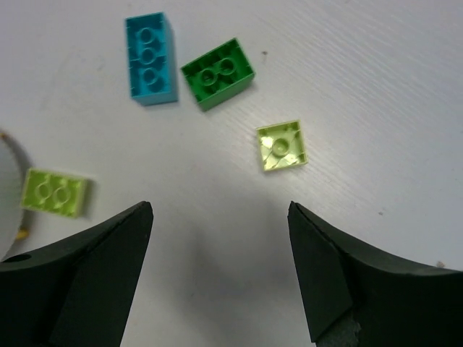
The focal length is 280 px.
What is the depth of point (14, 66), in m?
0.252
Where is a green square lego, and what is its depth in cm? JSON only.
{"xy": [280, 140], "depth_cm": 20.1}
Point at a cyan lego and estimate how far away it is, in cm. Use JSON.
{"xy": [150, 35], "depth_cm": 21.8}
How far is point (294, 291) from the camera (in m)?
0.215
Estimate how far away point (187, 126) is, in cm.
23.0
